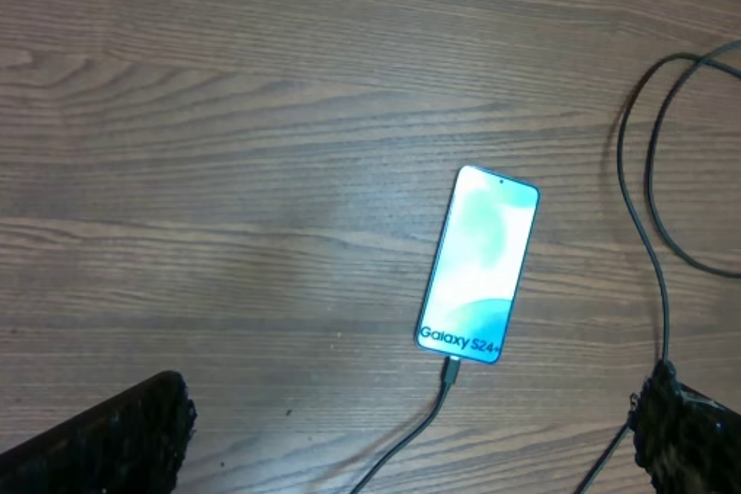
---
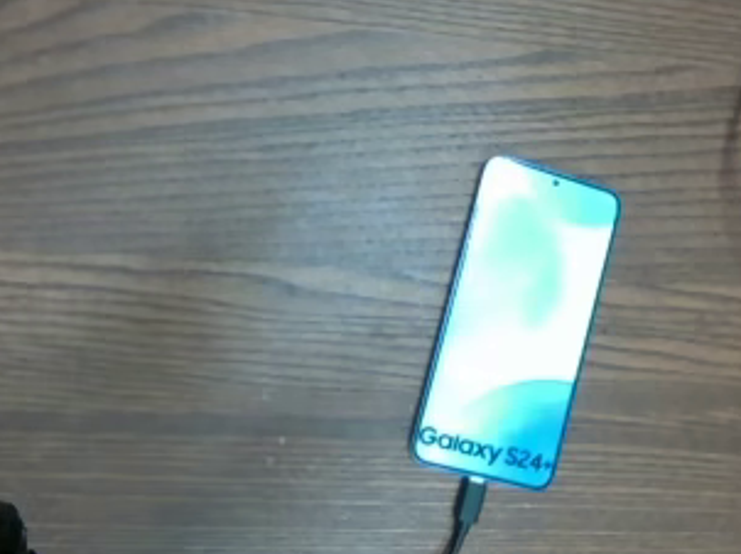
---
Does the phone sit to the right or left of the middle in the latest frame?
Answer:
right
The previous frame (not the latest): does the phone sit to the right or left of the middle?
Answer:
right
